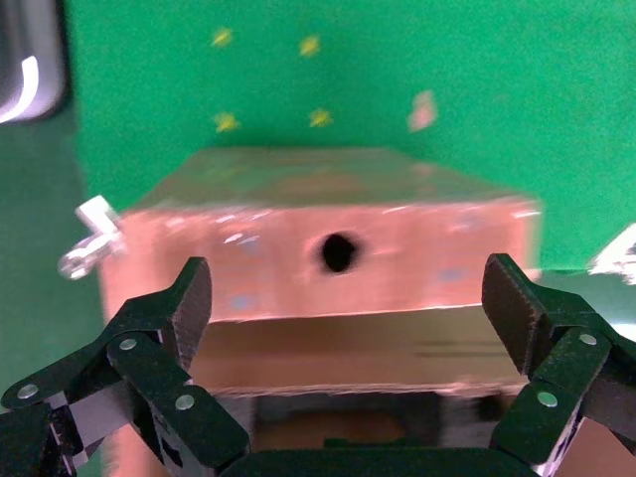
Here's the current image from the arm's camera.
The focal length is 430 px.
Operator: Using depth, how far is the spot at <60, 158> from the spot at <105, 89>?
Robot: 7.9 cm
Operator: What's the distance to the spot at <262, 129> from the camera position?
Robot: 39.2 cm
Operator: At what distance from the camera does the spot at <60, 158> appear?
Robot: 39.4 cm
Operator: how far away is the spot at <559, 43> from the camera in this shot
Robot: 37.4 cm
